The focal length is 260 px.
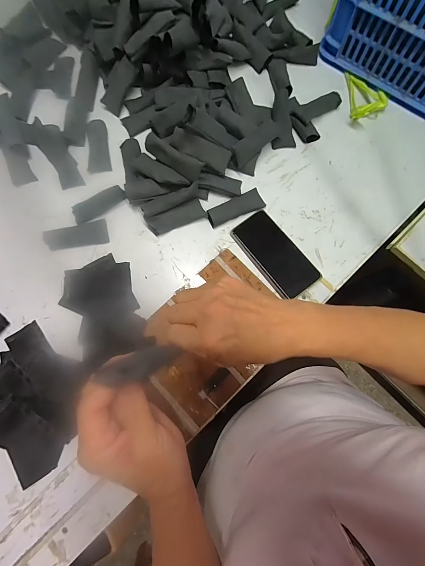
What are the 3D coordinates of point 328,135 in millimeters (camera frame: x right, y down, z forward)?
(226, -288, 515)

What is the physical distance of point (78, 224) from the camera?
480 millimetres

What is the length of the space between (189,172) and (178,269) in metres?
0.17

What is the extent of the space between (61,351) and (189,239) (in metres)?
0.28

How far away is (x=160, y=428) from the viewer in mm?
206

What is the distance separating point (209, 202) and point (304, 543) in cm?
46.1

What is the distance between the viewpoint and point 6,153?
0.51m

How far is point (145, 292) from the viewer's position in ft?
1.48

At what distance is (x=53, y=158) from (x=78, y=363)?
384 mm

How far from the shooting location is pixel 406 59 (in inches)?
18.86

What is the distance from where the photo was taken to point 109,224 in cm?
48.2

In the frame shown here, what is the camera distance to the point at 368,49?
19.85 inches

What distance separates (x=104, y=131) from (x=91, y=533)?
0.68m

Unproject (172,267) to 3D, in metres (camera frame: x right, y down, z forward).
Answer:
(-0.071, -0.026, 0.463)

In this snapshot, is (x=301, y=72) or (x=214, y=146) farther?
(x=301, y=72)

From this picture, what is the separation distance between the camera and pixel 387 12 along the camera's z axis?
447 mm

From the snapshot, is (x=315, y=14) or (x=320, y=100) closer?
(x=320, y=100)

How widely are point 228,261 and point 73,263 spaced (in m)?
0.27

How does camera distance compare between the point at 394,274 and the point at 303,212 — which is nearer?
the point at 303,212

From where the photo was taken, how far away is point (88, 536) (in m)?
0.38

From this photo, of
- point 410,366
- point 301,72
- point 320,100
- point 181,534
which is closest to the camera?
point 181,534

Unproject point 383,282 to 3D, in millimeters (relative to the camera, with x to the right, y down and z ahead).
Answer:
(493, -1, 763)

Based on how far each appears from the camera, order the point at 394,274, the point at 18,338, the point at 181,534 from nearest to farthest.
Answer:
the point at 181,534
the point at 18,338
the point at 394,274
